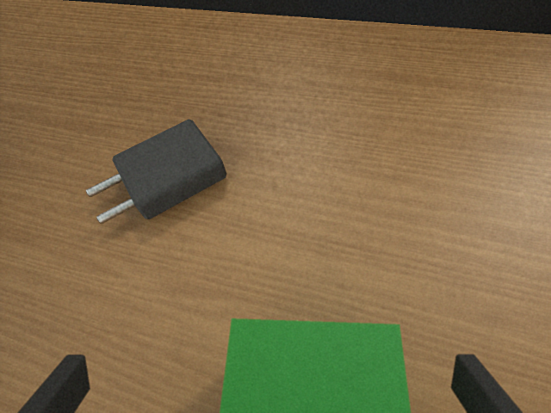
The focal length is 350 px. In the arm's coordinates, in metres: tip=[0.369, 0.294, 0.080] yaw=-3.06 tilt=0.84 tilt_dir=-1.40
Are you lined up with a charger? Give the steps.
Charger: at (163, 171)
Going straight down, the gripper lands at: (281, 384)
Offset right in the picture ≈ -0.054 m
Offset up in the picture ≈ 0.091 m
Picture right, in the arm's axes = (cos(yaw), sin(yaw)) = (cos(-3.06), sin(-3.06)) = (-0.997, -0.082)
Picture up, in the arm's axes = (-sin(yaw), cos(yaw)) = (0.082, -0.997)
Move = offset right × picture right + offset up × picture up = -0.054 × (-0.997, -0.082) + 0.091 × (0.082, -0.997) = (0.061, -0.086) m
Target = tip + move = (0.369, 0.294) + (0.061, -0.086) = (0.430, 0.208) m
Length of the move = √(0.061² + (-0.086)²) = 0.105 m
Lined up (within 0.02 m)? 0.105 ≥ 0.02, so no
